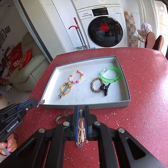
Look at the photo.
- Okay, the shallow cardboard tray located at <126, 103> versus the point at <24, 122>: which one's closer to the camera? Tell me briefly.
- The nearer one is the shallow cardboard tray located at <126, 103>.
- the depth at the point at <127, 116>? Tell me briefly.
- About 7.0 inches from the camera.
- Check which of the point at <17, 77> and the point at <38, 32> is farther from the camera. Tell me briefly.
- The point at <17, 77>.
